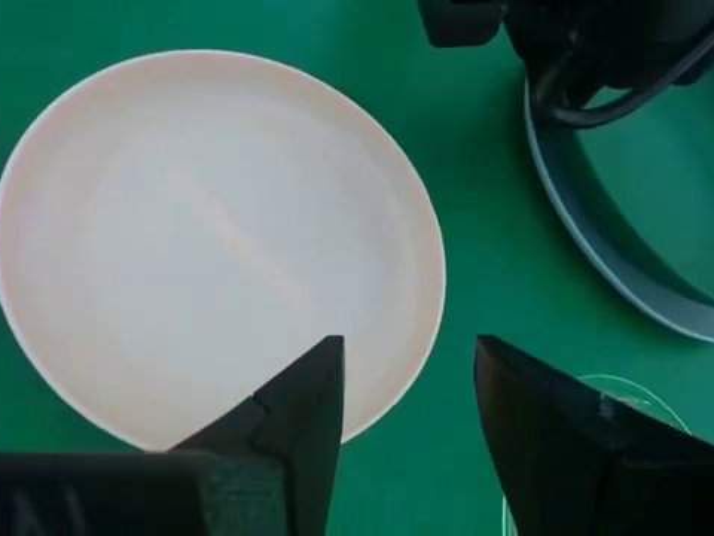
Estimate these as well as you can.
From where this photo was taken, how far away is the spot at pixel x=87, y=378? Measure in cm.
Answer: 17.5
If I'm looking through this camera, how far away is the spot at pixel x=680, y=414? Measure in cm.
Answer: 28.8
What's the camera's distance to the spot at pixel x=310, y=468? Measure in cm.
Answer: 6.9
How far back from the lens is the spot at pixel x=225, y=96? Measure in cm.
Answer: 24.1
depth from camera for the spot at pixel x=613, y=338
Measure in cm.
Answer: 28.8
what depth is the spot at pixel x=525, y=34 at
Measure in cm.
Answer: 24.7
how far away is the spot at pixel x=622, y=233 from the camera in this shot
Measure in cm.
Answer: 28.0
